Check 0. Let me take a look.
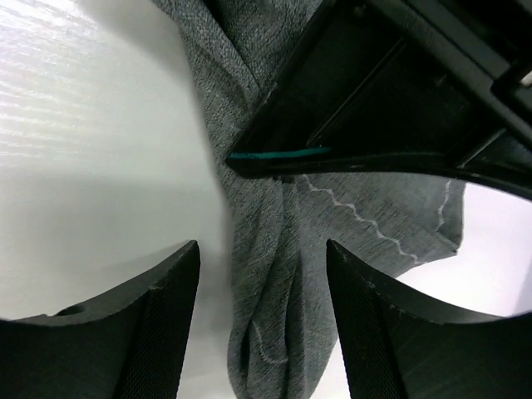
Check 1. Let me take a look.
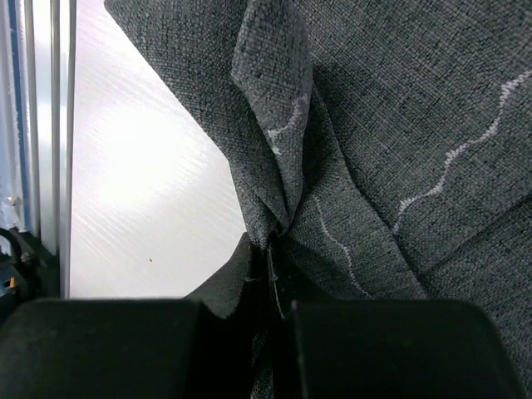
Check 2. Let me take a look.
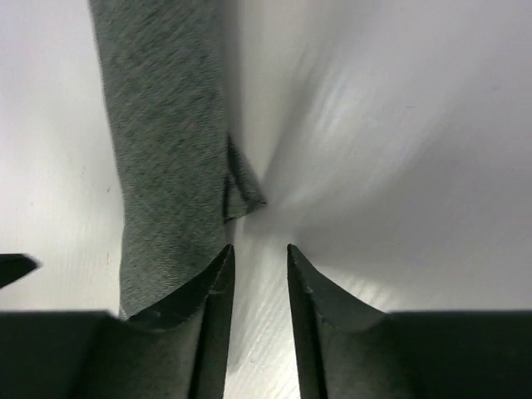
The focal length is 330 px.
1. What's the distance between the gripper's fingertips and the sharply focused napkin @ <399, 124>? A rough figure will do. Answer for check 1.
about 8 cm
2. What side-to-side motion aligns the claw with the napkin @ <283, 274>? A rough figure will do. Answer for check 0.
right by 1 cm
